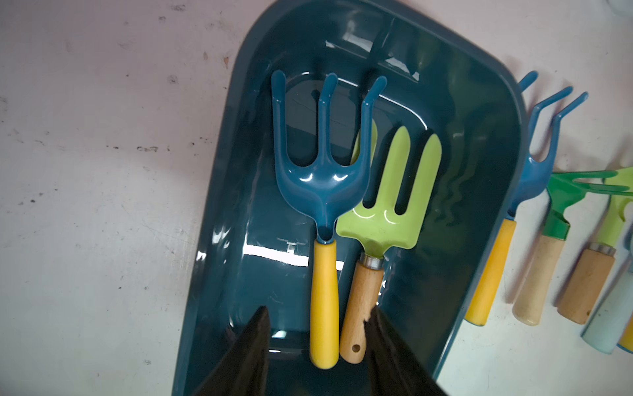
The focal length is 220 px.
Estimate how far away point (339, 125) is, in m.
0.167
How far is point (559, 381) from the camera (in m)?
0.312
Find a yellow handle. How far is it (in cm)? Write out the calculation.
Pixel: (324, 301)
Edges: (324, 244), (324, 369)
Size in pixels = 369 − 244 = 125 px
Real size ≈ 9.7 cm
Distance from the camera = focal length × real size / size in pixels = 220 × 9.7 / 125 = 17.1 cm
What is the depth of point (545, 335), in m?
0.282
